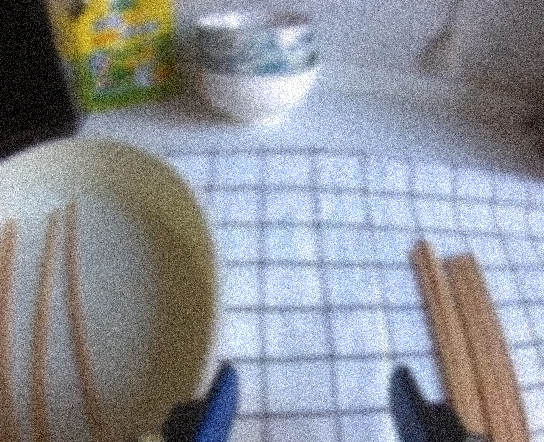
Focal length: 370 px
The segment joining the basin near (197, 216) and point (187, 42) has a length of 304 millimeters.
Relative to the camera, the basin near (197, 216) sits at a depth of 223 millimeters.
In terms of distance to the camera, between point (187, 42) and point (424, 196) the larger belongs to point (187, 42).
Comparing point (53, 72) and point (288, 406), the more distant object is point (53, 72).
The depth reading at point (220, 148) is 350 millimeters.
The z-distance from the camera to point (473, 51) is 417 millimeters.
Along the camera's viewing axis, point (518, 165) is 407 millimeters out.
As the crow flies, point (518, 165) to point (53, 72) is 601 millimeters.
